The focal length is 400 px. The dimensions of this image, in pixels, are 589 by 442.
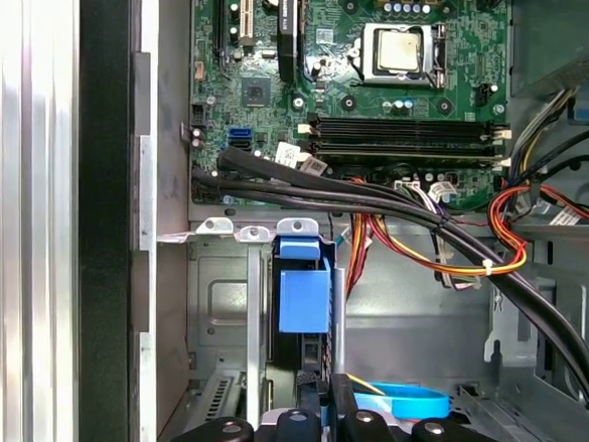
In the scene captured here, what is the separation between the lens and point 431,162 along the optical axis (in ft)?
0.950

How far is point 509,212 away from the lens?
0.971 ft

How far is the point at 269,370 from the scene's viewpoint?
17.0 centimetres

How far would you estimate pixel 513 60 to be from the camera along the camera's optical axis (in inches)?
12.53

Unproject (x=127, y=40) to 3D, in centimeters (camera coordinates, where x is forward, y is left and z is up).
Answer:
(14.8, 6.2, 6.7)

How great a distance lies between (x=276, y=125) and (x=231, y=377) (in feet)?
0.643

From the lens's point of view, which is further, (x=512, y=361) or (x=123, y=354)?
(x=512, y=361)

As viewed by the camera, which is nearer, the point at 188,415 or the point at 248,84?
the point at 188,415

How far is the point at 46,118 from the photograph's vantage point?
0.321 m

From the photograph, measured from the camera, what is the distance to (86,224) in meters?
0.147

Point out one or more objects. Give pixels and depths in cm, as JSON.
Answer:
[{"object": "disk", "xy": [302, 297], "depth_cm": 16.5}, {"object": "drive cage", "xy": [218, 307], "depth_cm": 31.7}]

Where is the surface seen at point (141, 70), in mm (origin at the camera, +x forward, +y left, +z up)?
(154, 59, 57)

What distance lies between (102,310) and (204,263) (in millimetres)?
169

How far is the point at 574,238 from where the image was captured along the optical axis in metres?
0.235

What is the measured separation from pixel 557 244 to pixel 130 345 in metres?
0.254

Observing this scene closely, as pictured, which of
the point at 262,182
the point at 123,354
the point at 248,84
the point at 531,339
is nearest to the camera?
the point at 123,354

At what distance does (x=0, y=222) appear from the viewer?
12.52 inches

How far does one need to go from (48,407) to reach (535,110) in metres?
0.461
